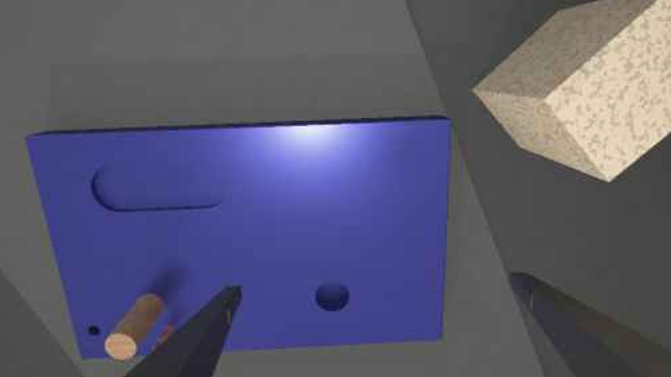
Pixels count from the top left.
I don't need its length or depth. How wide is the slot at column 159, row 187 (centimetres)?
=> 2.6 cm.
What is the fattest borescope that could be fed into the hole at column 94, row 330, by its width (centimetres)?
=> 0.7 cm.
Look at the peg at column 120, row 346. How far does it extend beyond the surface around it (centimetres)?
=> 3.6 cm.
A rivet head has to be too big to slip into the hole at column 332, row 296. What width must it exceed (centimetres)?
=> 2.0 cm.
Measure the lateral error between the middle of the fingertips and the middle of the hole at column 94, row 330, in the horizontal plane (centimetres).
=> 17.0 cm.
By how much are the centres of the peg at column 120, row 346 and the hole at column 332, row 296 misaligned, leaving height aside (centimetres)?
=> 10.5 cm.
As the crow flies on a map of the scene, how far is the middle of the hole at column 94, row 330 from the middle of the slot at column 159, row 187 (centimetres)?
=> 10.0 cm.
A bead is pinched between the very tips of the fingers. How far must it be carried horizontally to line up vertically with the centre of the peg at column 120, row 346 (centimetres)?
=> 13.2 cm.
